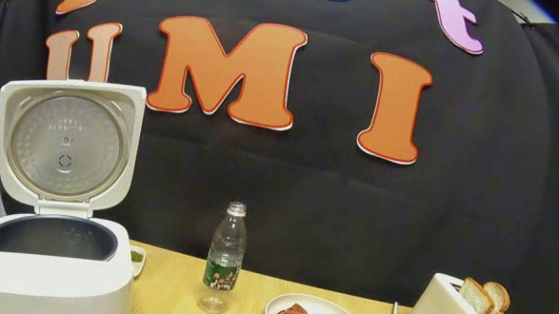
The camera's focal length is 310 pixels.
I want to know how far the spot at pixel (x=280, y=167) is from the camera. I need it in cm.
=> 71.7
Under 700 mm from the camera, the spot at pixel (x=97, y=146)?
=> yep
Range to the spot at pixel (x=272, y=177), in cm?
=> 71.9
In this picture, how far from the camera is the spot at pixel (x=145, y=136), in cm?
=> 70.8
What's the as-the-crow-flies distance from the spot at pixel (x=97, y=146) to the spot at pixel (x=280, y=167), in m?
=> 0.419
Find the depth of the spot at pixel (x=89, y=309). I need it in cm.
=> 19.0
